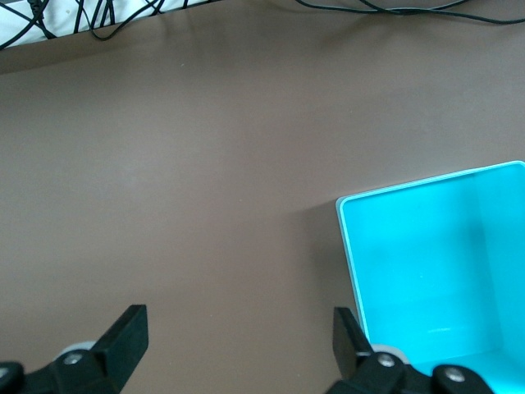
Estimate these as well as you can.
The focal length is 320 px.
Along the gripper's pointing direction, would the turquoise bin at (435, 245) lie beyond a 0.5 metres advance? nope
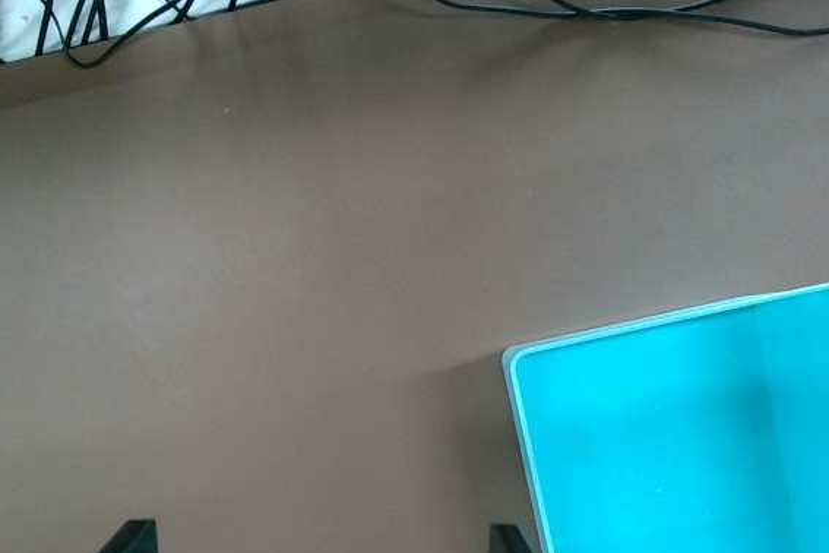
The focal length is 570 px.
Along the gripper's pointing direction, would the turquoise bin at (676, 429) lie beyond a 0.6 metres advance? nope
